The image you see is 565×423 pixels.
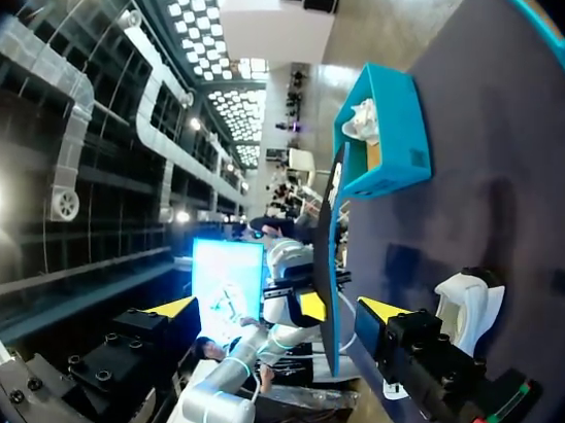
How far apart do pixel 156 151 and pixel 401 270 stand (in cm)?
613.6

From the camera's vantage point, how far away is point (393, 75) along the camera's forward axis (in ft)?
1.405

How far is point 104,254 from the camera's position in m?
3.717

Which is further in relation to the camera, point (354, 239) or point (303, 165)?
point (303, 165)

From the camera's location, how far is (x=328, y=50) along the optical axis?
4.264m

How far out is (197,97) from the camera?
261.76 inches

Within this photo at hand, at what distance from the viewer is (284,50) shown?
4.667 metres

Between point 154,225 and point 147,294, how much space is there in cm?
204.0

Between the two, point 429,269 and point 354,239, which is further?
point 354,239

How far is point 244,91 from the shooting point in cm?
685.0

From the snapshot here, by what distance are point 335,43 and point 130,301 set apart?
7.890 metres

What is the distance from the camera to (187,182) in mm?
7071

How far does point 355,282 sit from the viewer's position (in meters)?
0.829

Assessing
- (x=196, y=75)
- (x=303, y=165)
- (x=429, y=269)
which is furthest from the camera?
(x=196, y=75)

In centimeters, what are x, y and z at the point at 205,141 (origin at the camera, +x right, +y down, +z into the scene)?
(-291.0, -270.4, 763.3)

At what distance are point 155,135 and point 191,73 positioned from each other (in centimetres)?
290.6

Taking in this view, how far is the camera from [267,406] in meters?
1.829

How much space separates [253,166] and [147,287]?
547.5 cm

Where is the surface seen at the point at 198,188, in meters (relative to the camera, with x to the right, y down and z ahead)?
(-3.107, -0.864, 7.611)

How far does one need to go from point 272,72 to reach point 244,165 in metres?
3.619

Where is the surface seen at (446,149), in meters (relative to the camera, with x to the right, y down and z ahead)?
(0.346, -0.135, 0.348)

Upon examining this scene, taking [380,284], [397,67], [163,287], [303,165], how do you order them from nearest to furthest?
[380,284], [397,67], [303,165], [163,287]

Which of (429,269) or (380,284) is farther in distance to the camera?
(380,284)
